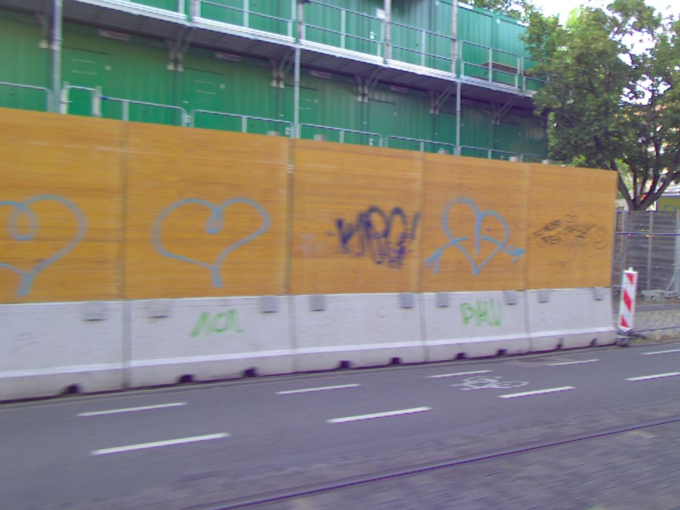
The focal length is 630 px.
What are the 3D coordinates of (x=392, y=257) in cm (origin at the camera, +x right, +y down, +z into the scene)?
(77, 3, 915)

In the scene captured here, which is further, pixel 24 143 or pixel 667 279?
pixel 667 279

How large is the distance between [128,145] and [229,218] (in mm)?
1418

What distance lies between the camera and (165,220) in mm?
7896

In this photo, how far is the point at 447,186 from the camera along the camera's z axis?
9442mm

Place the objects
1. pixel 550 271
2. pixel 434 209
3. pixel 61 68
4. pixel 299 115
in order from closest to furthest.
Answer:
pixel 434 209 < pixel 550 271 < pixel 61 68 < pixel 299 115

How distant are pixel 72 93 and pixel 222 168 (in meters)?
7.22

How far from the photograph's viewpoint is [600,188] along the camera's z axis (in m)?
10.7

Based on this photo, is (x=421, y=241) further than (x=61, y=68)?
No

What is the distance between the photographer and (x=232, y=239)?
8.27 m

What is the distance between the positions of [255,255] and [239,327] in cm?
90

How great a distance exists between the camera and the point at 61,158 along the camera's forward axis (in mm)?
7427

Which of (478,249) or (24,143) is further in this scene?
(478,249)

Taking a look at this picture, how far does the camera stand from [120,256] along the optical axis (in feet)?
25.4

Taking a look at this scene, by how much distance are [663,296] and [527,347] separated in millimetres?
8957

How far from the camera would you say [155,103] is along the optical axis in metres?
14.5

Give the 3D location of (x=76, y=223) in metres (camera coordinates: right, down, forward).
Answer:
(-2.93, -0.35, 7.54)

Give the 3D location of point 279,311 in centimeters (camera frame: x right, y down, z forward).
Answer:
(-78, 71, 845)

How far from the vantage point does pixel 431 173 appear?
30.6 ft

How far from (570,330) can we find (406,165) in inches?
160

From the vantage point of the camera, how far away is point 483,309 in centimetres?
976

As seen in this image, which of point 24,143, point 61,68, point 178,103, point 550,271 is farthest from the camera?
point 178,103

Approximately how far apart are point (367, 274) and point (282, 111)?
813cm
